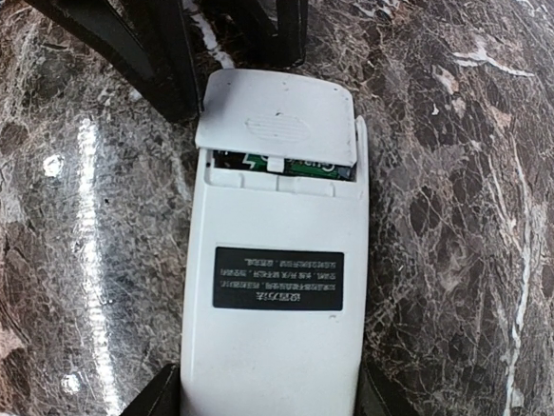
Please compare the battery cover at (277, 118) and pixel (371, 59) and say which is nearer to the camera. the battery cover at (277, 118)
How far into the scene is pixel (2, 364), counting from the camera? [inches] Depth: 3.4 inches.
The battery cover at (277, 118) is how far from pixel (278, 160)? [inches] About 0.5 inches apart.
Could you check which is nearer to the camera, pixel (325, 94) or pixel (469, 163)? Should be pixel (325, 94).
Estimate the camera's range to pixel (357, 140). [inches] 4.0 inches.
